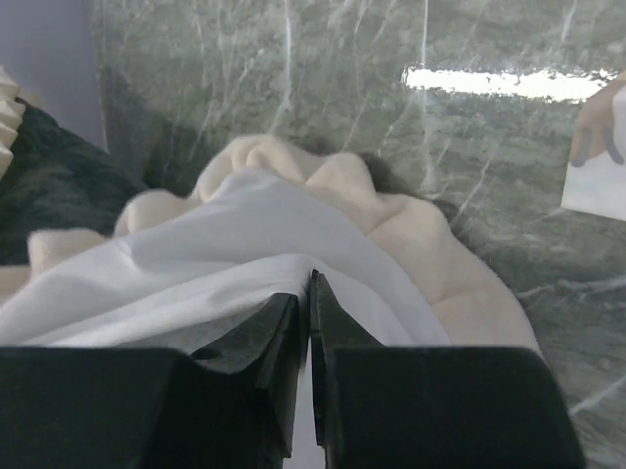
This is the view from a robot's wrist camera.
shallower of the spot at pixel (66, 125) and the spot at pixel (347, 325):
spot at pixel (347, 325)
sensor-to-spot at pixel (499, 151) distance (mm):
179
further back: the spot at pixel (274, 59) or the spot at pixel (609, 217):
spot at pixel (274, 59)
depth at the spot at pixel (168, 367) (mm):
33
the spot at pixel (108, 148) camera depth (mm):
625
